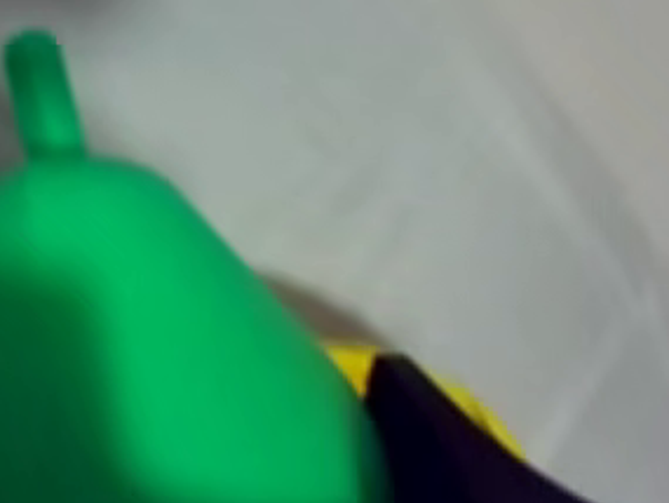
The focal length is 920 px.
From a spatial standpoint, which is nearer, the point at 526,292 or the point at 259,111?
the point at 259,111

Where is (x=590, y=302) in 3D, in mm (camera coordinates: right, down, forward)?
(145, 29, 502)

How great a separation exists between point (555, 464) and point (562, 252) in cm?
11.9

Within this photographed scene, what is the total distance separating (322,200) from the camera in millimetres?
407

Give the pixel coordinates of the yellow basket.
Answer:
[472,405]

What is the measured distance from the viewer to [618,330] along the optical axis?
51.6 cm

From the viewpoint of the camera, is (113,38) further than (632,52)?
No

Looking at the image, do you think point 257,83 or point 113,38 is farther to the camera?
point 257,83

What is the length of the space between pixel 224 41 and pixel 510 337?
21.4 centimetres

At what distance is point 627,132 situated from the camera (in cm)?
46.6

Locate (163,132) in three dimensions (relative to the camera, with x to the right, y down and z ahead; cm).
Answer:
(-7.0, -4.8, 36.6)

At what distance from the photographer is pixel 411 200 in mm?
432

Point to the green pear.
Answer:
(144, 417)

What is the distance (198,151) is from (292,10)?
7.7 cm

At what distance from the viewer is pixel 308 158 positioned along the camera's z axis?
403 millimetres

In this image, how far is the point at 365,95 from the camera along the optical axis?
0.416m

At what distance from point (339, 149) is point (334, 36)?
0.167 ft

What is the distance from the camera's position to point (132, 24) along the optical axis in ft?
1.169

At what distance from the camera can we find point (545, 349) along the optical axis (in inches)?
19.14
